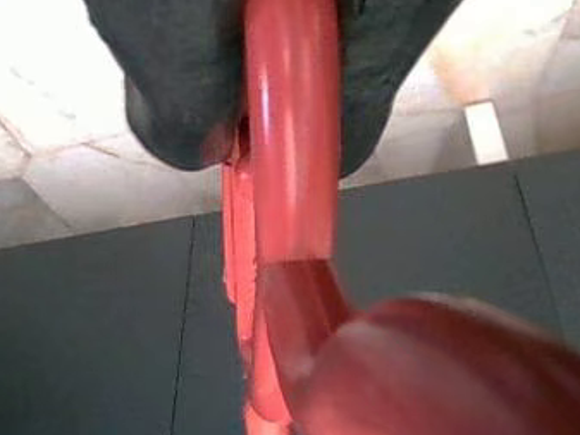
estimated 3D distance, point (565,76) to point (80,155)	71.2 cm
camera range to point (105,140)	105.1 cm
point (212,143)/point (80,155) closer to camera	point (212,143)
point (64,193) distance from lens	114.4 cm
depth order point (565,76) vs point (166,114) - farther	point (565,76)
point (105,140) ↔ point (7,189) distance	23.8 cm
